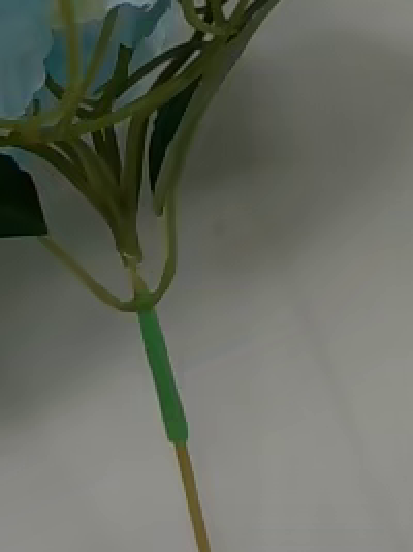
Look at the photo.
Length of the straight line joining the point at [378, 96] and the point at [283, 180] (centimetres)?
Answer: 4 cm
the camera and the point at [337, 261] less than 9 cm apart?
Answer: No
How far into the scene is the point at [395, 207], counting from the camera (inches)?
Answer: 9 in
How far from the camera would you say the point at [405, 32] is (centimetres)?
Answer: 23 cm
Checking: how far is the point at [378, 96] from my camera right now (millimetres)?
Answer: 232 mm
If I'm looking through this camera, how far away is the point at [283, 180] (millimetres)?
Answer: 223 mm
